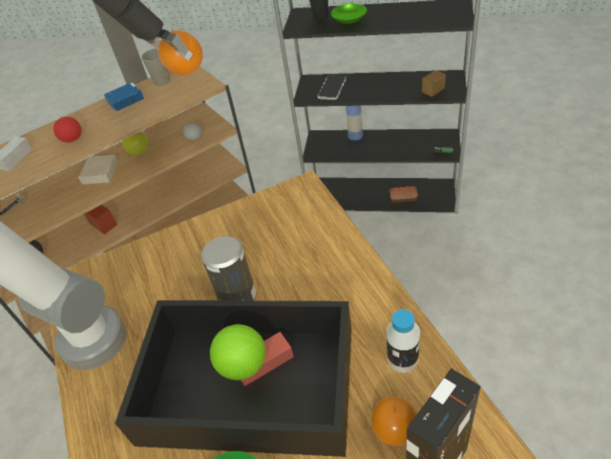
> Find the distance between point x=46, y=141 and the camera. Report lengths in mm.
1520
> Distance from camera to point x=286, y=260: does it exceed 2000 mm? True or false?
false
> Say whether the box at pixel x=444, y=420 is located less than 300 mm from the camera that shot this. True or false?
false
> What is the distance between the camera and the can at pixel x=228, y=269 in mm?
837
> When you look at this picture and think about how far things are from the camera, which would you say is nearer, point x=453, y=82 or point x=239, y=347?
point x=239, y=347
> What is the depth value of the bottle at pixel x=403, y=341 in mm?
750
